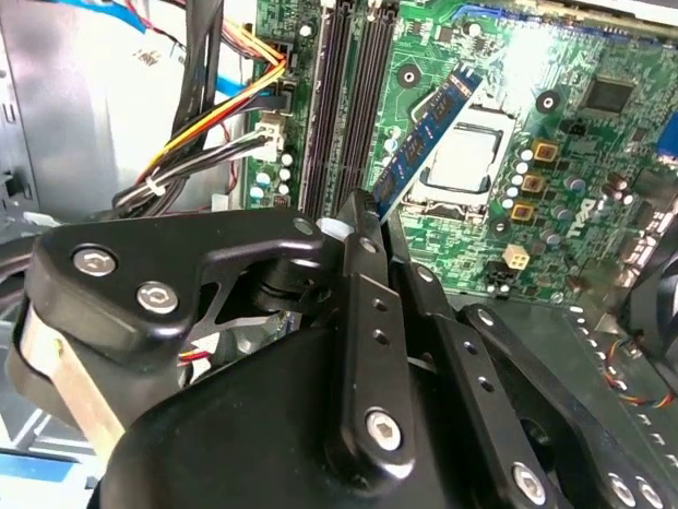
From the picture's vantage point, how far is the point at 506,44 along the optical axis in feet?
0.696

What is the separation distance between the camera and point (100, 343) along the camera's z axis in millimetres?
71

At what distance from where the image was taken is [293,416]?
0.069 metres

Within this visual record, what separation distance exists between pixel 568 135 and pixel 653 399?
0.484 feet

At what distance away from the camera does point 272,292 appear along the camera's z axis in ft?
0.372

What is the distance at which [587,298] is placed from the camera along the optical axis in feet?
0.915

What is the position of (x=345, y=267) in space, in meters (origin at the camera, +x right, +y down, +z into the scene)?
(0.002, 0.003, 0.112)

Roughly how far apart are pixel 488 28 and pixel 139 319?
213 mm

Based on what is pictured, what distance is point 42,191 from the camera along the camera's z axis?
0.278m

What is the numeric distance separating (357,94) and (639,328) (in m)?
0.186

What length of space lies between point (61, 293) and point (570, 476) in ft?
0.332

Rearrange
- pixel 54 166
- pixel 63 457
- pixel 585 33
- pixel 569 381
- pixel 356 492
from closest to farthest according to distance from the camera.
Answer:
1. pixel 356 492
2. pixel 63 457
3. pixel 585 33
4. pixel 569 381
5. pixel 54 166

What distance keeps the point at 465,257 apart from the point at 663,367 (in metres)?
0.115

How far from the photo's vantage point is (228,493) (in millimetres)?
55

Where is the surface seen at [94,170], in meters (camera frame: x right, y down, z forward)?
(-0.156, -0.053, 0.272)

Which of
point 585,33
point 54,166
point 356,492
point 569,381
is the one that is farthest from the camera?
point 54,166

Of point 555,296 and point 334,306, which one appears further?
point 555,296

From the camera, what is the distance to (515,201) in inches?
9.97

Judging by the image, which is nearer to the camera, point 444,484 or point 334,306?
point 444,484

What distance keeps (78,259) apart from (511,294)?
0.271 metres

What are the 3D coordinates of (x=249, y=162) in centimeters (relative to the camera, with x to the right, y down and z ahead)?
(-5.1, -5.3, 24.8)

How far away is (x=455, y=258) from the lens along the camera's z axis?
27.7 centimetres

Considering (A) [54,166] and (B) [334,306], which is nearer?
(B) [334,306]
